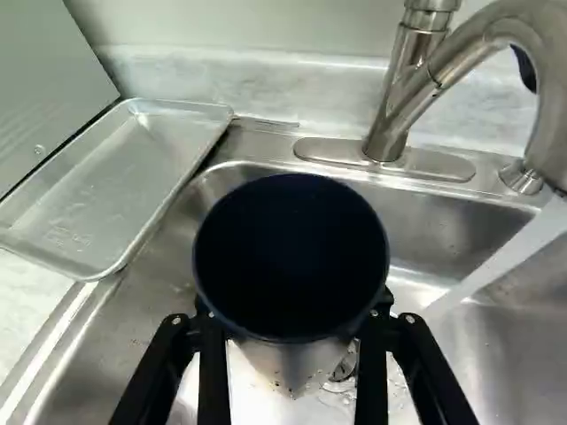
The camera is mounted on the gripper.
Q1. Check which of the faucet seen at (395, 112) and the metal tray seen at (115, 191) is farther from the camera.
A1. The metal tray.

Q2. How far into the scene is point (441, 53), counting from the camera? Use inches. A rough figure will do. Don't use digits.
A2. Six inches.

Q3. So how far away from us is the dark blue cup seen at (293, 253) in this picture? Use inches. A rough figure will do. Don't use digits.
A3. Six inches.

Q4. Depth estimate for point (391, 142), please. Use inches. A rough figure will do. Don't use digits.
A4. Eleven inches.

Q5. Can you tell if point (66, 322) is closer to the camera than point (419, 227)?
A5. Yep.

